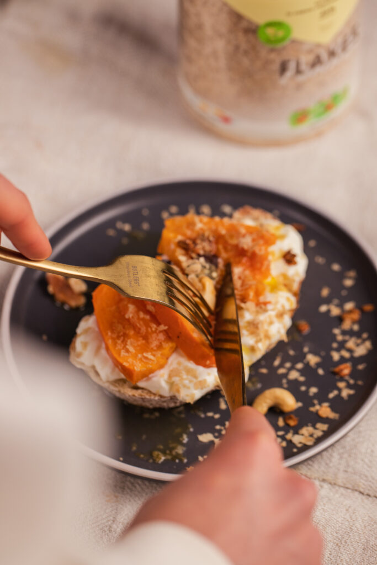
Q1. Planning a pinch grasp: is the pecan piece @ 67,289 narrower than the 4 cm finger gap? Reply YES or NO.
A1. YES.

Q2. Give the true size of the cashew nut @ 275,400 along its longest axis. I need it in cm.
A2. 2.3 cm, roughly.

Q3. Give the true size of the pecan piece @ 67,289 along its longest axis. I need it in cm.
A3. Roughly 2.8 cm.

